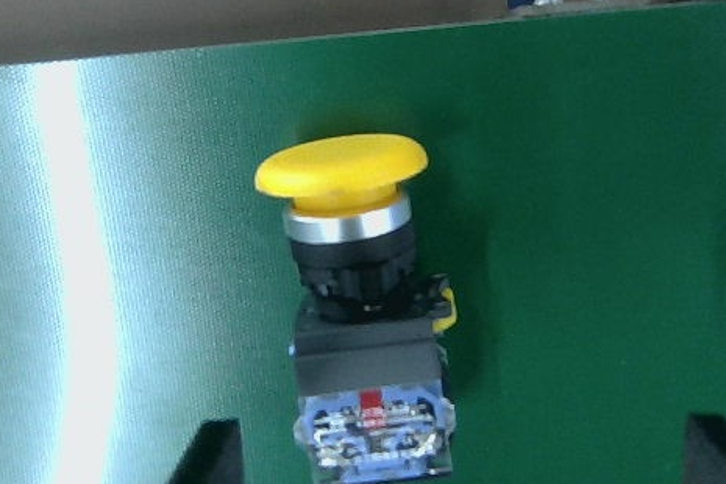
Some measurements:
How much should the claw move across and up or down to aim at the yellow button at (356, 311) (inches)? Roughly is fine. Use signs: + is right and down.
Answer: [-1, -1]
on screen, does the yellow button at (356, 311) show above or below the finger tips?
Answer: above
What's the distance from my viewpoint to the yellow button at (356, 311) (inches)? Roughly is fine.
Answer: 7
